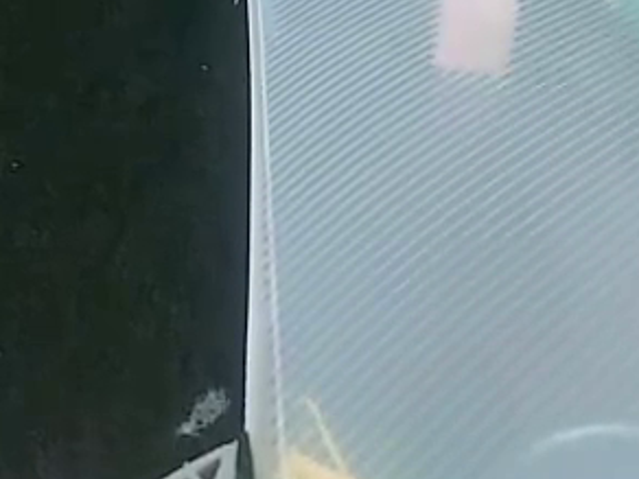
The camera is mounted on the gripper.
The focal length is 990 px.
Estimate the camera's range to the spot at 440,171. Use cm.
20.5 cm
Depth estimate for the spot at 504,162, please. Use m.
0.208 m
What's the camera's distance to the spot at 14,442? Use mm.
253 mm
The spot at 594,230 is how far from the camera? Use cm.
20.1 cm
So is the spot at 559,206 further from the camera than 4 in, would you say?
yes
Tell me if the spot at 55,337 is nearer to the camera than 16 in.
yes
